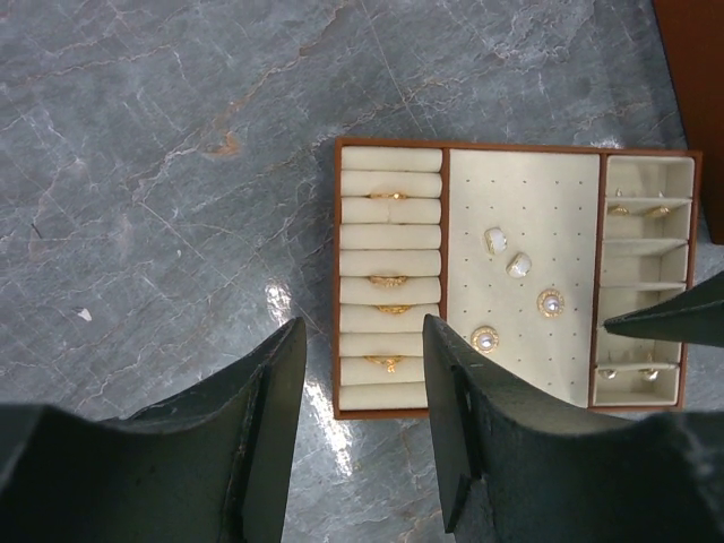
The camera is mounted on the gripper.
Operator: What's the distance to the spot at x=460, y=394 from the camera position? Use cm.
Robot: 9.2 cm
Operator: What's the camera's distance to the spot at x=241, y=354? Use cm.
Robot: 26.4 cm
Operator: depth from camera for the spot at x=325, y=303
Use cm.
Robot: 26.6 cm
